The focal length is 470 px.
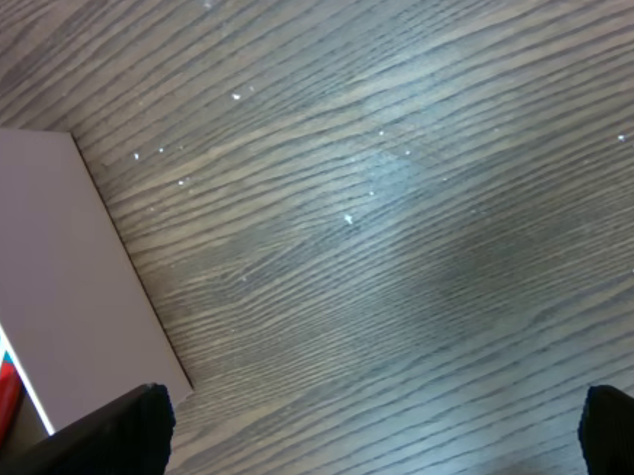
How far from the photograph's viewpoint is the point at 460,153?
25.9 cm

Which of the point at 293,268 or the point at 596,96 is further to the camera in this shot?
the point at 293,268

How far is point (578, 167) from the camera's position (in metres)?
0.244

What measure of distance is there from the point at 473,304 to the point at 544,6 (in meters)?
0.168

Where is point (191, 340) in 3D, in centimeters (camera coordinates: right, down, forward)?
(-8.2, 6.8, 32.2)

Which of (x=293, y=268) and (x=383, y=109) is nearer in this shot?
(x=383, y=109)

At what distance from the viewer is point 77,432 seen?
75 mm

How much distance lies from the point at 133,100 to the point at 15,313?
5.58 inches

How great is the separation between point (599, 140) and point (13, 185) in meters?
0.311

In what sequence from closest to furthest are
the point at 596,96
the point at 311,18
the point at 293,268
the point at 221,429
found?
the point at 596,96 < the point at 311,18 < the point at 293,268 < the point at 221,429

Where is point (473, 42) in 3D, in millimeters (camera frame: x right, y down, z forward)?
(85, -106, 249)

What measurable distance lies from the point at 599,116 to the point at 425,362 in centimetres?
17.2

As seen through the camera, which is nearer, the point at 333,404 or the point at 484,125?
the point at 484,125

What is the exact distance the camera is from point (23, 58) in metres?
0.319

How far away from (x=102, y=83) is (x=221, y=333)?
174mm

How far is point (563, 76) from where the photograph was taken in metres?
0.239

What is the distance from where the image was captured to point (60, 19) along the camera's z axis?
309 mm

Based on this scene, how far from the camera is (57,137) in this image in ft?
1.006

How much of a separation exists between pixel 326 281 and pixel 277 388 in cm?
8.1

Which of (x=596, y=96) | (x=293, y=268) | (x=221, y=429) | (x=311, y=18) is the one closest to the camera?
(x=596, y=96)

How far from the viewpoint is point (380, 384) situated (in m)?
0.293

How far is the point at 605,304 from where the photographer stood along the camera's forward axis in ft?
0.824

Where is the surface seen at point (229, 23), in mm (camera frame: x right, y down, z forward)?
(-50, -125, 282)
